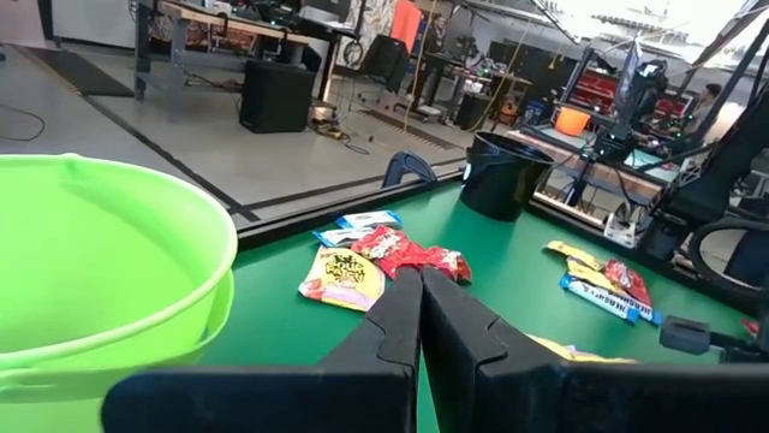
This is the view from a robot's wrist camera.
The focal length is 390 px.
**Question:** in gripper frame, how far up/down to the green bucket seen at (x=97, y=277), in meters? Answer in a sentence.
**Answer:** The up/down move of the end effector in its own frame that lines it up with the green bucket seen at (x=97, y=277) is 0.058 meters down.

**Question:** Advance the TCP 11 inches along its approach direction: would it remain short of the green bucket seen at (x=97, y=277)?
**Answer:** nope

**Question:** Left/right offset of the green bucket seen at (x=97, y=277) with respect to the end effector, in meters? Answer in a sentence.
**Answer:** Taken left-right from the claw, the green bucket seen at (x=97, y=277) is located 0.187 meters left.

